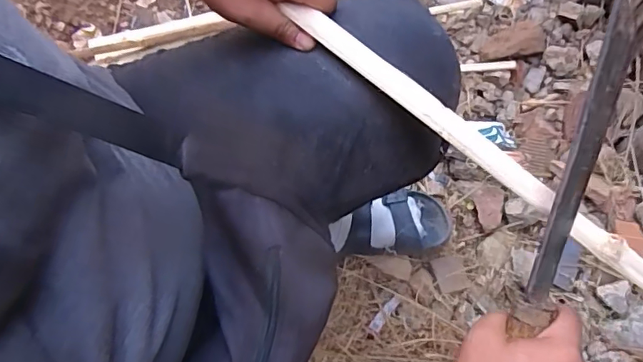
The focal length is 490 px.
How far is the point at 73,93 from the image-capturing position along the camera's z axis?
0.256 meters

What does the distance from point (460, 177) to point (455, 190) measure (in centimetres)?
2.2

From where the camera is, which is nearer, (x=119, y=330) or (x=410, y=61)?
(x=119, y=330)

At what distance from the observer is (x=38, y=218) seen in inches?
10.35

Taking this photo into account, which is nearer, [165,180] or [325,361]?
[165,180]

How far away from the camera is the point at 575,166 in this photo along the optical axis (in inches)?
12.64

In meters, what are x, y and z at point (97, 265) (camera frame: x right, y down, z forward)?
(-0.131, 0.051, 0.306)

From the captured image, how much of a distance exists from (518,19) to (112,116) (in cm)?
74.8

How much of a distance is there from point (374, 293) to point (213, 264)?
37.6cm

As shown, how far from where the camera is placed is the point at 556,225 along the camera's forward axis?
0.326 m

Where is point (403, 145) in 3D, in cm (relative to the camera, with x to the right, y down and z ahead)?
(6.9, -2.9, 40.8)

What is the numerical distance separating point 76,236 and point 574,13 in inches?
31.88

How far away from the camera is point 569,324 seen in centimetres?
31.9

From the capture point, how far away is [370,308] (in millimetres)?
703

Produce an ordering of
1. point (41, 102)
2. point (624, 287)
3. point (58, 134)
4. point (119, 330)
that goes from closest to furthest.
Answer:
point (41, 102) → point (58, 134) → point (119, 330) → point (624, 287)

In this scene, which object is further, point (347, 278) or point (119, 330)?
point (347, 278)

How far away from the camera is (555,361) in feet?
0.986

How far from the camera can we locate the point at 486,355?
0.313m

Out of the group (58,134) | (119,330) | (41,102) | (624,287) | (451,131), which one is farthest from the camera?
(624,287)

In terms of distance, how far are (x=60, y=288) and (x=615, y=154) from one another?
75.2cm

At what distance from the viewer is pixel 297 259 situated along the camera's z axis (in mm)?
371

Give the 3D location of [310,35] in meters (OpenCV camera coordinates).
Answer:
(-0.007, -0.113, 0.398)

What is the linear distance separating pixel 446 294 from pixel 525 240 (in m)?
0.165
